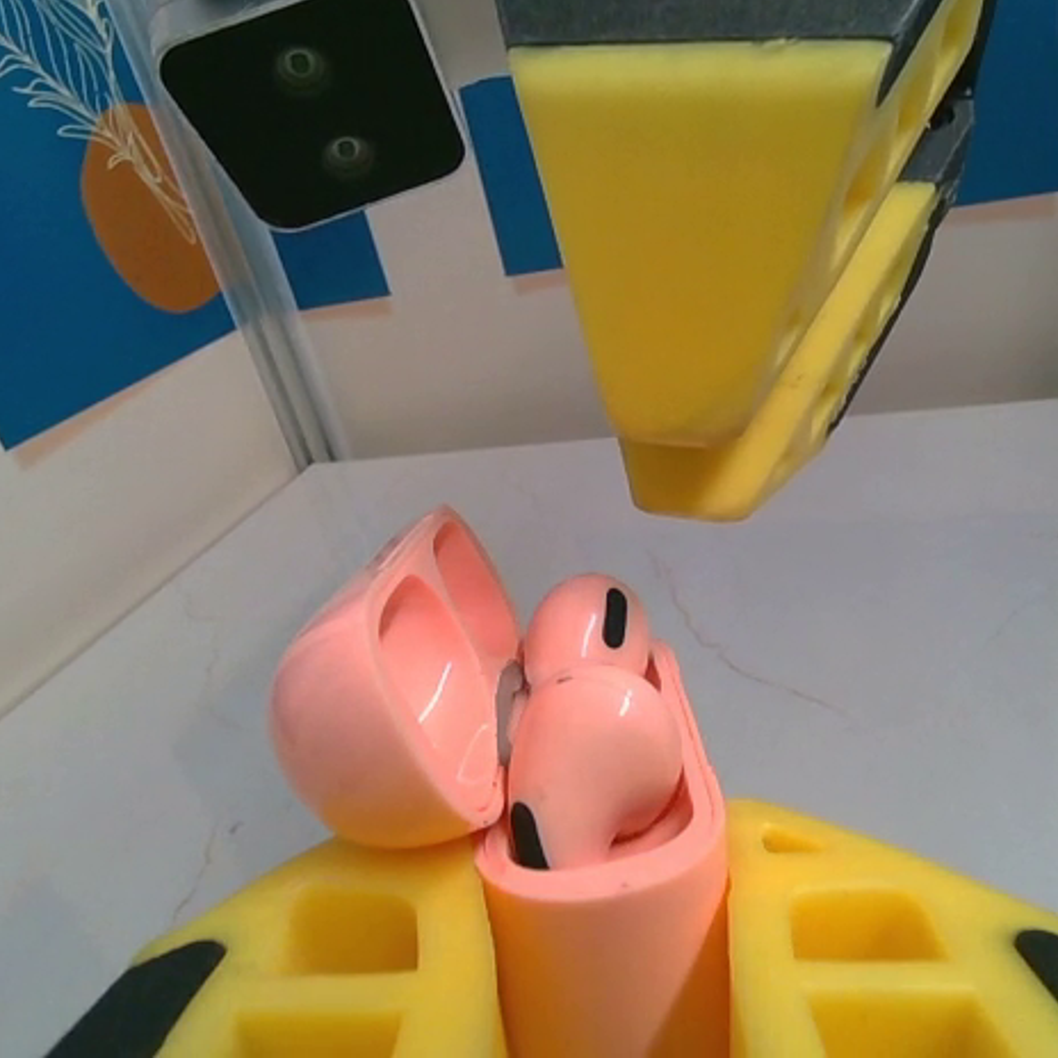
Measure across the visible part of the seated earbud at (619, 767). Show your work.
Physical size ≈ 1.4 cm
Edges: (509, 767), (680, 767)
Apparent size = 680 − 509 = 171 px
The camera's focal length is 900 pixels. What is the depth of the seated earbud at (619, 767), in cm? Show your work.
Distance = focal length × physical size / apparent size = 900 × 1.4 / 171 = 7.4 cm
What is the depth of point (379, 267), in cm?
77.1
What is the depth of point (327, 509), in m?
0.711
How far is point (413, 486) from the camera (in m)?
0.715
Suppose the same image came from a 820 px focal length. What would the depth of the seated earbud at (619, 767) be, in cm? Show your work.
Distance = focal length × physical size / apparent size = 820 × 1.4 / 171 = 6.7 cm
